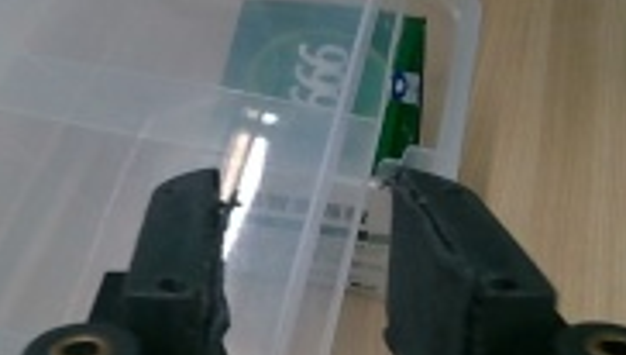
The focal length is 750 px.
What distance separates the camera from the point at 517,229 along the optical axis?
0.348 meters

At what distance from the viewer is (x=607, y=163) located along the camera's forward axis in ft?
1.230

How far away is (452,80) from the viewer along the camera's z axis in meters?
0.397

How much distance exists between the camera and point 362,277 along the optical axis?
1.076ft

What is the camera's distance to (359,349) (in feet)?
1.009

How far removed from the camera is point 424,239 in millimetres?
93

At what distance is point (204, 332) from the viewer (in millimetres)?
77

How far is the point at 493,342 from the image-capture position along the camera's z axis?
3.08 inches

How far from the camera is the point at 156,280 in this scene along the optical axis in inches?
3.05
